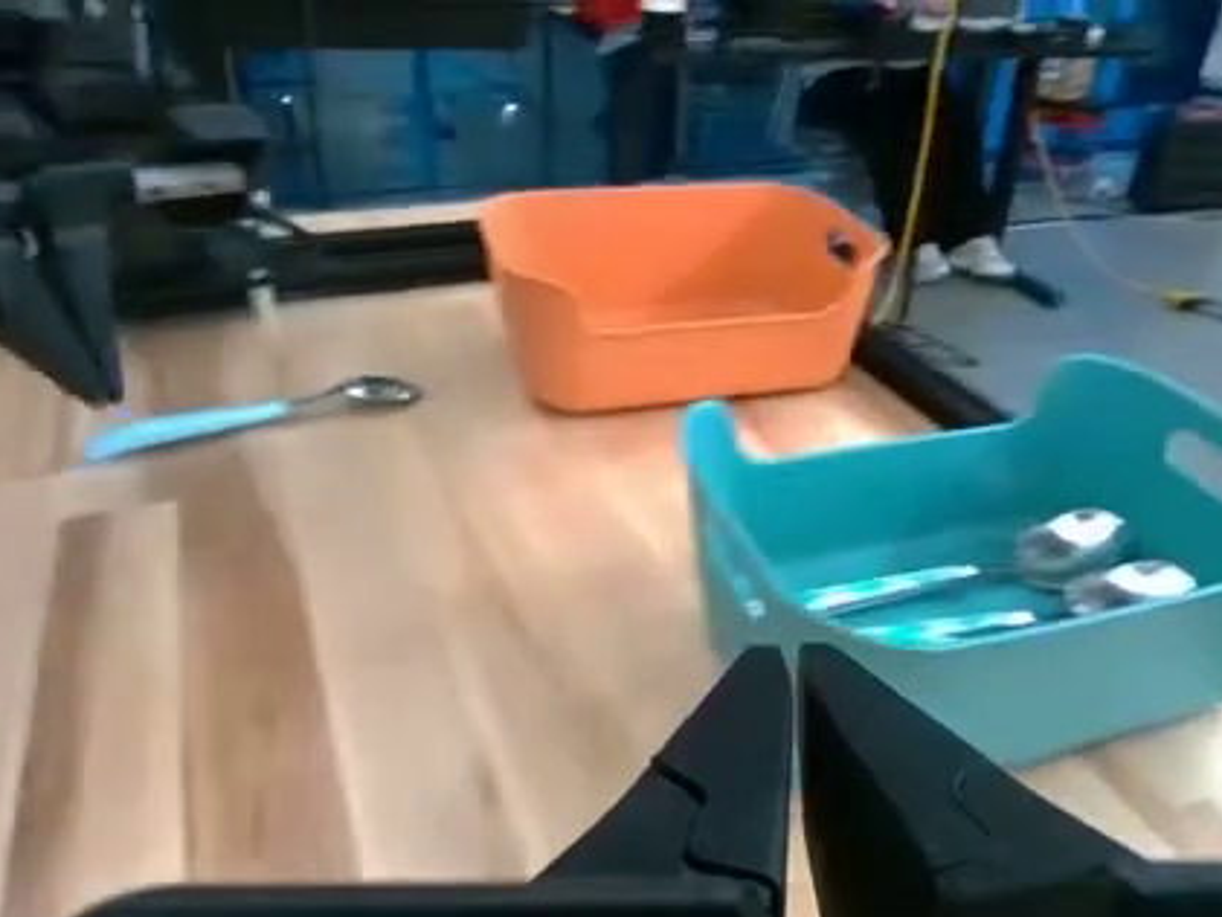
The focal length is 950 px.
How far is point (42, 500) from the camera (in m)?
0.400
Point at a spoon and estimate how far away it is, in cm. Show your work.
Pixel: (1072, 547)
Edges: (860, 611), (1126, 530)
Size in pixels = √((1126 - 860)² + (611 - 530)²) = 278 px
True size ≈ 11.5 cm
Depth = focal length · true size / size in pixels = 950 · 11.5 / 278 = 39.3 cm
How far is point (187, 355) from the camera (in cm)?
52.1
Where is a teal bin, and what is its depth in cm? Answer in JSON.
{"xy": [840, 517], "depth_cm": 38.4}
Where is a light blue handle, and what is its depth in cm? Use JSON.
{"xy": [187, 425], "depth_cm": 44.5}
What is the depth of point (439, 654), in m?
0.337
